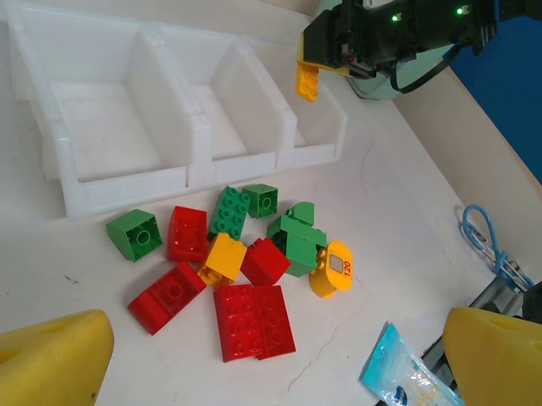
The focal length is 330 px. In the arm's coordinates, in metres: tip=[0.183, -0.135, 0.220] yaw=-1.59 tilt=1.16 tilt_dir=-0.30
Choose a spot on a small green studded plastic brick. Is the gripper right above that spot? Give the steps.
Small green studded plastic brick: pixel (134, 233)
Going straight down, the gripper lands at: (124, 397)
Gap right in the picture ≈ -0.025 m, after correcting for the viewing angle (in raw pixels, the point is right of the landing spot)
Gap up in the picture ≈ 0.119 m
Picture right, in the arm's axes = (cos(yaw), sin(yaw)) = (cos(-1.59), sin(-1.59)) = (-0.019, -1.000)
Picture up, in the arm's axes = (-sin(yaw), cos(yaw)) = (1.000, -0.019)
Move = gap right × picture right + gap up × picture up = -0.025 × (-0.019, -1.000) + 0.119 × (1.000, -0.019) = (0.119, 0.023) m
Goal = tip + move = (0.183, -0.135) + (0.119, 0.023) = (0.302, -0.112) m
Distance to move = √(0.119² + 0.023²) = 0.121 m
Lined up (within 0.02 m)? 0.121 ≥ 0.02, so no
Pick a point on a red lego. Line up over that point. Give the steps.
Red lego: pixel (174, 291)
Going straight down, the gripper lands at: (124, 397)
Gap right in the picture ≈ 0.018 m
Gap up in the picture ≈ 0.076 m
Picture right, in the arm's axes = (cos(yaw), sin(yaw)) = (cos(-1.59), sin(-1.59)) = (-0.019, -1.000)
Picture up, in the arm's axes = (-sin(yaw), cos(yaw)) = (1.000, -0.019)
Move = gap right × picture right + gap up × picture up = 0.018 × (-0.019, -1.000) + 0.076 × (1.000, -0.019) = (0.076, -0.019) m
Goal = tip + move = (0.183, -0.135) + (0.076, -0.019) = (0.259, -0.154) m
Distance to move = √(0.076² + (-0.019)²) = 0.078 m
Lined up before moving (within 0.02 m)? 0.078 ≥ 0.02, so no
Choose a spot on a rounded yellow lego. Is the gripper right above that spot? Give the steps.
Rounded yellow lego: pixel (332, 277)
Going straight down, the gripper lands at: (124, 397)
Gap right in the picture ≈ 0.184 m
Gap up in the picture ≈ 0.123 m
Picture right, in the arm's axes = (cos(yaw), sin(yaw)) = (cos(-1.59), sin(-1.59)) = (-0.019, -1.000)
Picture up, in the arm's axes = (-sin(yaw), cos(yaw)) = (1.000, -0.019)
Move = gap right × picture right + gap up × picture up = 0.184 × (-0.019, -1.000) + 0.123 × (1.000, -0.019) = (0.120, -0.186) m
Goal = tip + move = (0.183, -0.135) + (0.120, -0.186) = (0.303, -0.321) m
Distance to move = √(0.120² + (-0.186)²) = 0.221 m
Lined up (within 0.02 m)? 0.221 ≥ 0.02, so no
